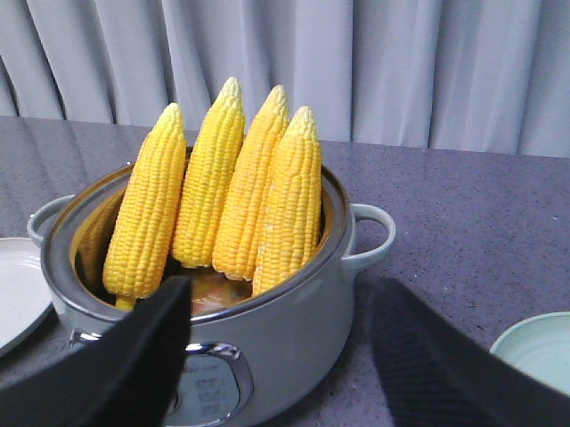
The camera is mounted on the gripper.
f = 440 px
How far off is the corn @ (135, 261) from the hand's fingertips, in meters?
Distance is 0.282 meters.
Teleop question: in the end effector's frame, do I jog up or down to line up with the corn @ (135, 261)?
It's down in the gripper's frame.
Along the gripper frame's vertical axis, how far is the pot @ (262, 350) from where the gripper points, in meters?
Move the gripper 0.117 meters down.
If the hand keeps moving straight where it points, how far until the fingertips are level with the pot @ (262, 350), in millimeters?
That'd be 125 millimeters.
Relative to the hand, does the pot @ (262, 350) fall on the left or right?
My answer: left.
